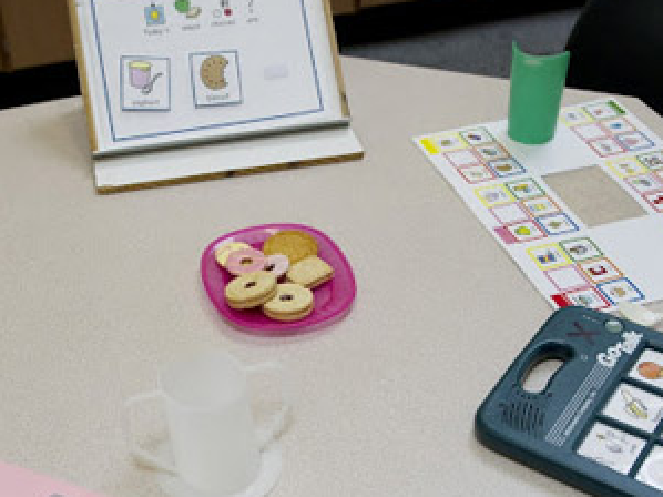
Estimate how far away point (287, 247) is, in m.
1.182
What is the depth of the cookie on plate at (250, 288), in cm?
109.9
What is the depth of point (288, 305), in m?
1.098
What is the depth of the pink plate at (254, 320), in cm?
114.0
